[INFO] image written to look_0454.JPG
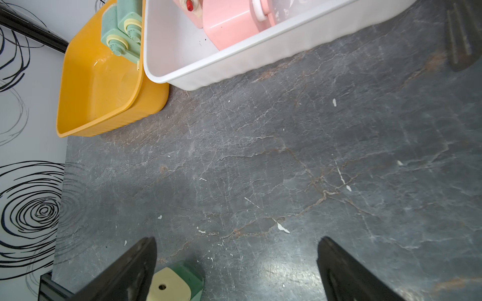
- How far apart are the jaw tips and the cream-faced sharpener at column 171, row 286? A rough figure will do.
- 18 centimeters
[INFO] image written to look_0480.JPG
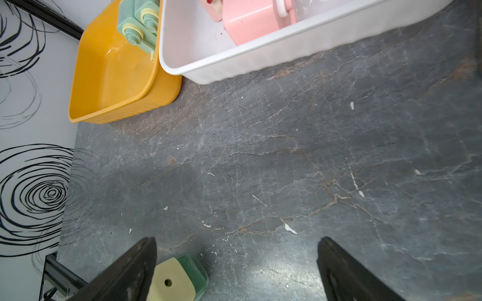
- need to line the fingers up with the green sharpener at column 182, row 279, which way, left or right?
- left
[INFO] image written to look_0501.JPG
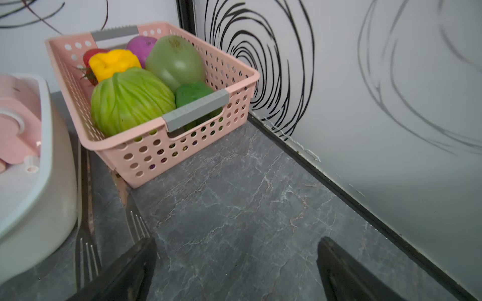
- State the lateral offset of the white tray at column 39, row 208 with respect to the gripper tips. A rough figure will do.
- left: 15 centimeters
